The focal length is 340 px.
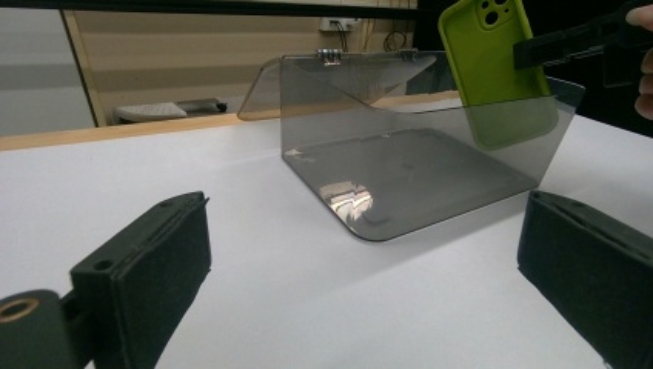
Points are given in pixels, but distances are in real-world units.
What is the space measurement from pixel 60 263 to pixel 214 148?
0.180 meters

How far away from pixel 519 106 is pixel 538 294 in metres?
0.130

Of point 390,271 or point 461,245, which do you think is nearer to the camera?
point 390,271

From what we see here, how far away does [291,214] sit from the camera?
264mm

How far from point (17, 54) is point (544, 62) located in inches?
53.89

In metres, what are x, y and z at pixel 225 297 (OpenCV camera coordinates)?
(-0.058, 0.065, 0.192)

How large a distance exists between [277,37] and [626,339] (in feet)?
4.964

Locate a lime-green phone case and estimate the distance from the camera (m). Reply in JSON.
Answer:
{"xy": [493, 54], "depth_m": 0.325}

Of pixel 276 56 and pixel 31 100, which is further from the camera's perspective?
pixel 276 56

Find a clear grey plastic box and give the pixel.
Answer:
(401, 152)

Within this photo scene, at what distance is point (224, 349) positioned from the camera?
0.541 feet

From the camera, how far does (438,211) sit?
25.8cm

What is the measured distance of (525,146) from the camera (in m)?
0.277

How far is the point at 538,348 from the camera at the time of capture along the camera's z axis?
0.178m

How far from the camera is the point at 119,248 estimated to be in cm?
6.4

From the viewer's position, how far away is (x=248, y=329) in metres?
0.175

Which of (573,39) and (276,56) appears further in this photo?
(276,56)

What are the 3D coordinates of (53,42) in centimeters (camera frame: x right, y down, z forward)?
(-85.9, -44.8, 104.0)

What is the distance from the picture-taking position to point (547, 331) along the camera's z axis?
18.7cm
